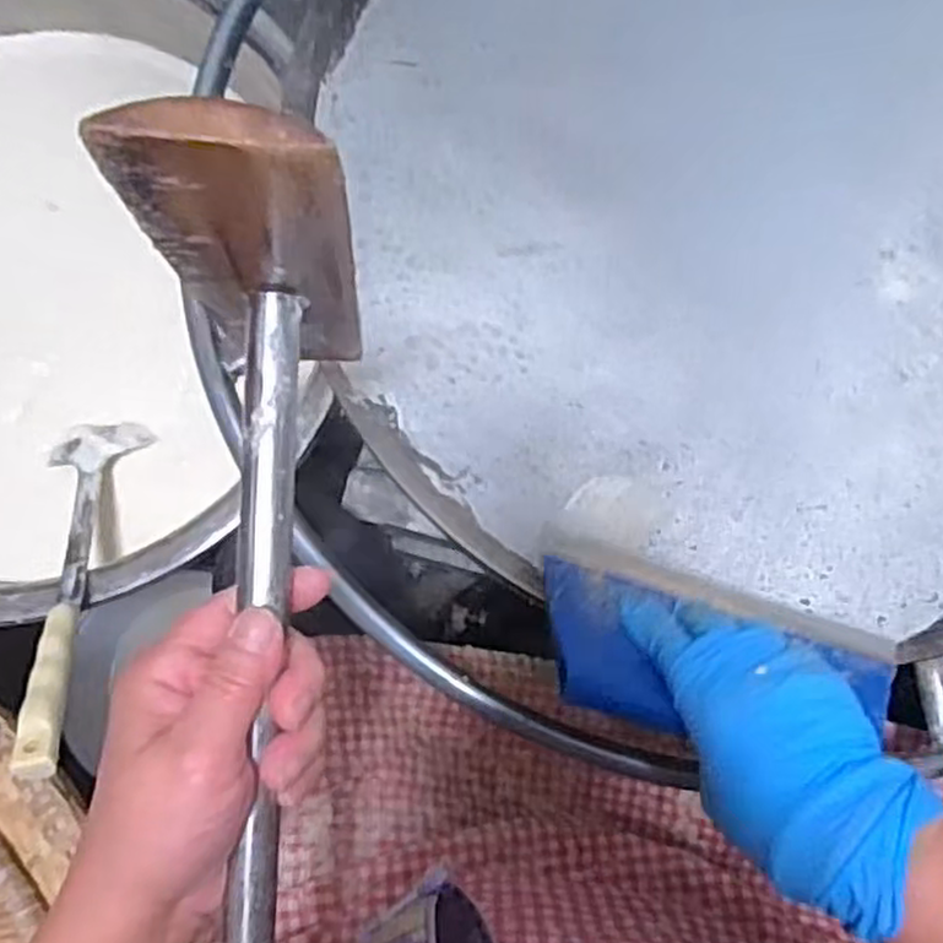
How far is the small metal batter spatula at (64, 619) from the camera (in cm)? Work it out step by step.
Opposite edges: (116, 423), (13, 775)
Actual size ≈ 25.6 cm
Apparent size = sqrt((116 - 13)^2 + (775 - 423)^2) = 367 px
Focal length ≈ 880 px
Depth = focal length * actual size / apparent size = 880 * 25.6 / 367 = 61.4 cm
